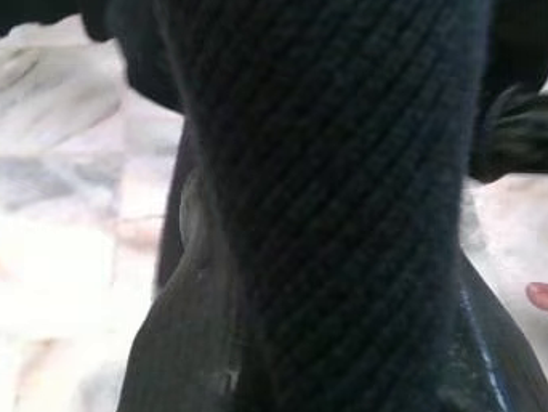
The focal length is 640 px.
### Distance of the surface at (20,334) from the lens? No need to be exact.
That's 94 cm.

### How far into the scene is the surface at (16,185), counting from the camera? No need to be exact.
110 cm or so.

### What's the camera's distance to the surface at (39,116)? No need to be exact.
Its depth is about 119 cm.

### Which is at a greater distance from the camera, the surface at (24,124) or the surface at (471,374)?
That's the surface at (24,124).

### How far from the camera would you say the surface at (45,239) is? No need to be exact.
103 cm or so.

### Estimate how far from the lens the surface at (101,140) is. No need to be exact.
116 cm, roughly.

